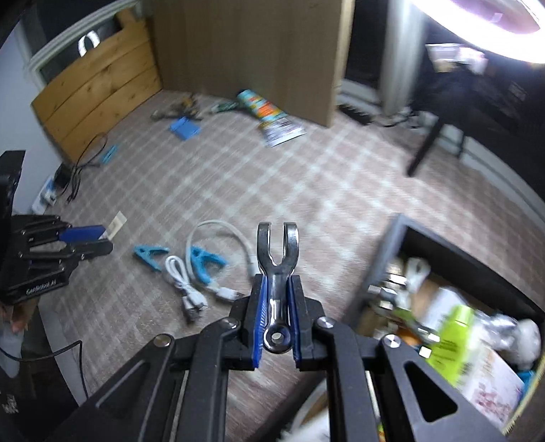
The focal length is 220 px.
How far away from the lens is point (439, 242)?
169 millimetres

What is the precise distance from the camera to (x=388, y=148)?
0.29m

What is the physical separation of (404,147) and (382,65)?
160 millimetres

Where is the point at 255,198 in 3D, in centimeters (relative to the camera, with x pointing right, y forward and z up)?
(-2.2, 27.2, 2.8)

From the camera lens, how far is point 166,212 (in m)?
0.28

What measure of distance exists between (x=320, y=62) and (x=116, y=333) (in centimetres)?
46.3

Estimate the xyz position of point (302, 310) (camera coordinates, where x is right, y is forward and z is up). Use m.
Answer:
(0.013, 0.088, -0.038)

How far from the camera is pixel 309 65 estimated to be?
0.27 metres

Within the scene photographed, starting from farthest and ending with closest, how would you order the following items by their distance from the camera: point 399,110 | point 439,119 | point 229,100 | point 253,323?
point 229,100 → point 399,110 → point 439,119 → point 253,323

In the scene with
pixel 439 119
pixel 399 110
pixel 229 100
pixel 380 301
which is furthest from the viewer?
pixel 229 100

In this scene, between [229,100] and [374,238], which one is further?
[229,100]

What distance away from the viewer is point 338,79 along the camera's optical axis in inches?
10.36

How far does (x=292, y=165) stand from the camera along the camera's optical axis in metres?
0.29

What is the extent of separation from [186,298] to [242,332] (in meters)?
0.16

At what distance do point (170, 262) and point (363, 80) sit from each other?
1.508 feet

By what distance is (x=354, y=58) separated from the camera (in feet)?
1.03

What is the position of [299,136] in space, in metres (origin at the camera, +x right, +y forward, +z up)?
(0.042, 0.323, 0.132)

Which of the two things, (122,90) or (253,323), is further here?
(122,90)

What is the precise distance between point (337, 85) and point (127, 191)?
0.38m

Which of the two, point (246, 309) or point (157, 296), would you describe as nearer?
point (246, 309)

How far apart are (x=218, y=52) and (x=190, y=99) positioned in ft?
0.45

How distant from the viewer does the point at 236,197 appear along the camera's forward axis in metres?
0.28

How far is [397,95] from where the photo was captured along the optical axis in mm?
293
